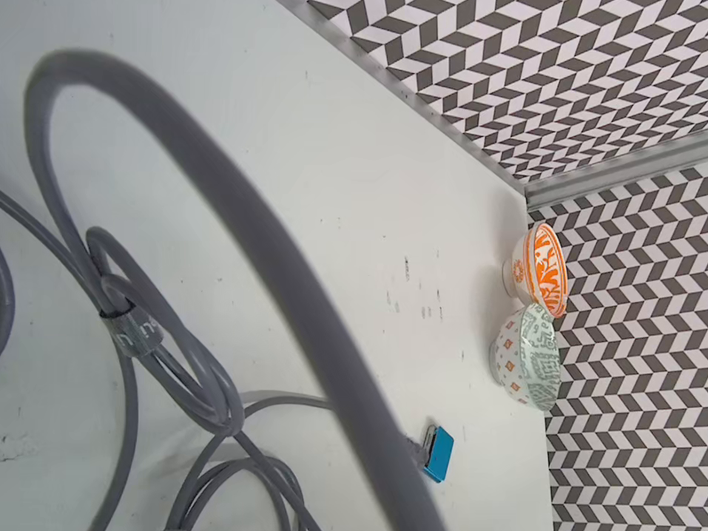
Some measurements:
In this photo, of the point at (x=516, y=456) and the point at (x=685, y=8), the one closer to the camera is the point at (x=685, y=8).
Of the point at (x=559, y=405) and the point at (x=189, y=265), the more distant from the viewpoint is the point at (x=559, y=405).
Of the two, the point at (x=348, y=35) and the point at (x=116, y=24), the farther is the point at (x=348, y=35).
